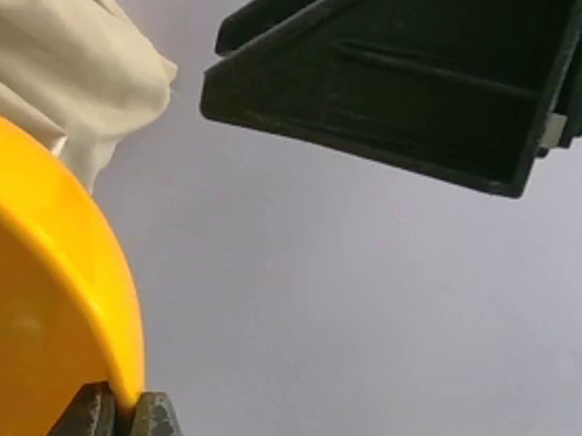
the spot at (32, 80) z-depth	39.2 centimetres.
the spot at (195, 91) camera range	49.4 centimetres.
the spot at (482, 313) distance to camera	57.0 centimetres.
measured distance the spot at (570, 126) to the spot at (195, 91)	30.8 centimetres.
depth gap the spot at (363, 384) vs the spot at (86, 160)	15.2 centimetres.
